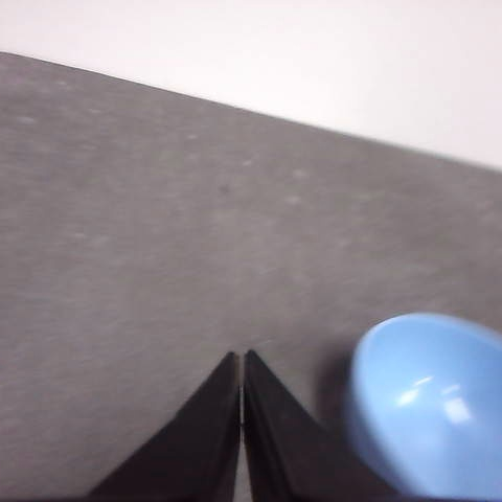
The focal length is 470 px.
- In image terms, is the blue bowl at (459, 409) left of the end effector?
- No.
